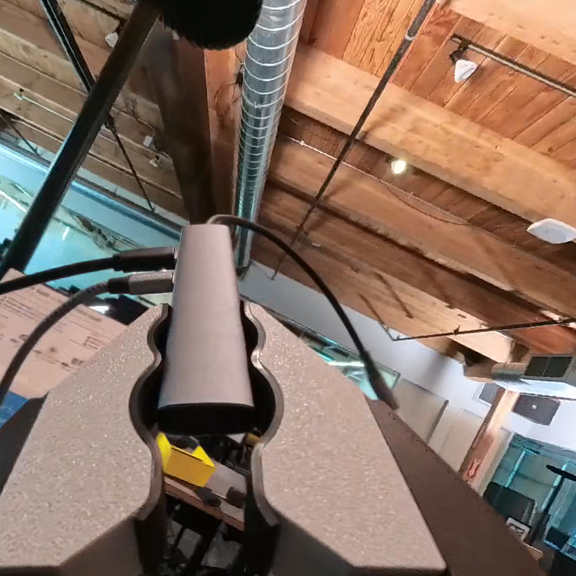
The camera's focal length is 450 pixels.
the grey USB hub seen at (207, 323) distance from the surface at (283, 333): 0.02m
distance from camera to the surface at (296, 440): 0.08m
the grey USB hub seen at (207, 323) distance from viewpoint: 0.12m
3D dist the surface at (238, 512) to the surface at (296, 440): 1.81m
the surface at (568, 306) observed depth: 4.78m
